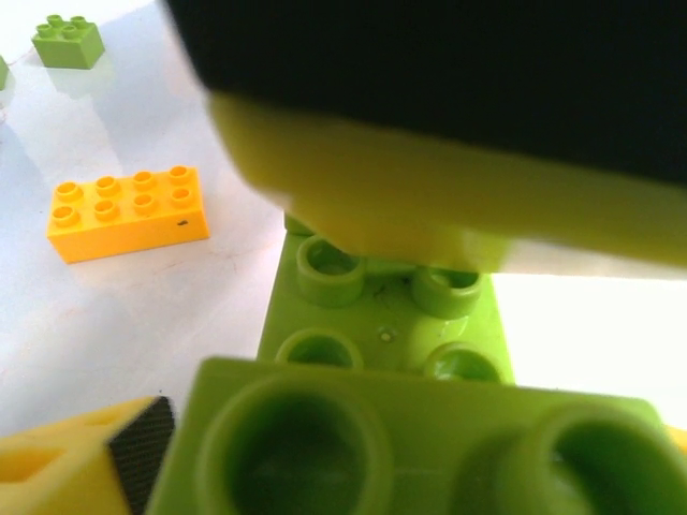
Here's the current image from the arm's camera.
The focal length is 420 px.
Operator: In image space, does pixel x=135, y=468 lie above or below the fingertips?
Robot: In the photo, pixel x=135, y=468 is below the fingertips.
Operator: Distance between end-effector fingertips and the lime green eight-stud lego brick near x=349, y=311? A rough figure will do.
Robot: Something like 2 cm.
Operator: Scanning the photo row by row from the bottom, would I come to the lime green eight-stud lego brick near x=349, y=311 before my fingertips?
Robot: No.
